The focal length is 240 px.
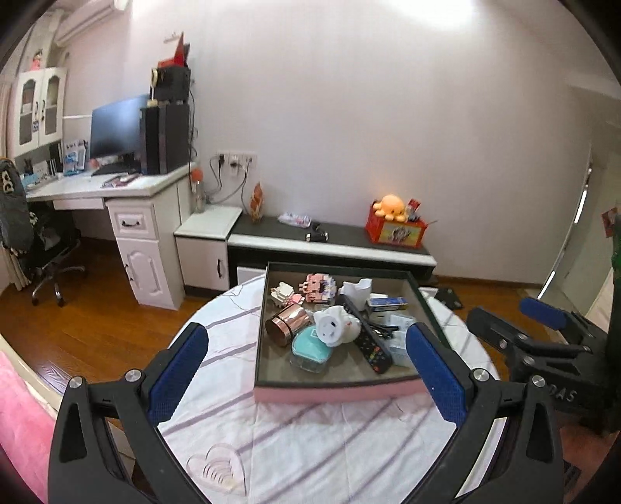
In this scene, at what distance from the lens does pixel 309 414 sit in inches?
9.85

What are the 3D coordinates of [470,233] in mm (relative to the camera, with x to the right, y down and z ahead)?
(1327, -178, 1575)

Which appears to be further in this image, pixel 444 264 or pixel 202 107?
pixel 444 264

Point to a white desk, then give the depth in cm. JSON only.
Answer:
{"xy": [116, 190], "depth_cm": 81.2}

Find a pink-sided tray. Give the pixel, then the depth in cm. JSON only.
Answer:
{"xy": [337, 392], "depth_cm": 24.8}

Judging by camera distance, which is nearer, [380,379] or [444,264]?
[380,379]

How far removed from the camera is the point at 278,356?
1.060 ft

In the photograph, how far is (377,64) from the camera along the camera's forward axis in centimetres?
99.8

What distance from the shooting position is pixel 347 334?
0.998ft

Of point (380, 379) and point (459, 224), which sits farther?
point (459, 224)

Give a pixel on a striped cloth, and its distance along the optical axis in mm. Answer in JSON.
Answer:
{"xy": [310, 445], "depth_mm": 213}

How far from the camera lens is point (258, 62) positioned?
0.99m

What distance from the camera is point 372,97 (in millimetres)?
1113

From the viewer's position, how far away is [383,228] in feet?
4.34

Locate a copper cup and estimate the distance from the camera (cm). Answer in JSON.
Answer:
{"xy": [287, 323], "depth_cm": 32.5}

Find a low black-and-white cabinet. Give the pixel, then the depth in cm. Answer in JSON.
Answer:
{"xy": [330, 248], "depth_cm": 125.0}

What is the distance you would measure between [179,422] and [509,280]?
9.428 feet

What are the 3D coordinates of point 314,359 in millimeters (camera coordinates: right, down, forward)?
(13, 134, 288)

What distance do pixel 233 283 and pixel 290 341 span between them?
3.538 ft

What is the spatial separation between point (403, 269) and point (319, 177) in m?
0.73

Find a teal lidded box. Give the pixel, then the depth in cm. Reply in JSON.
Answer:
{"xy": [312, 347], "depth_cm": 30.5}

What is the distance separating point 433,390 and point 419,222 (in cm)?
145.5

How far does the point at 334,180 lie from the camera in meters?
1.39
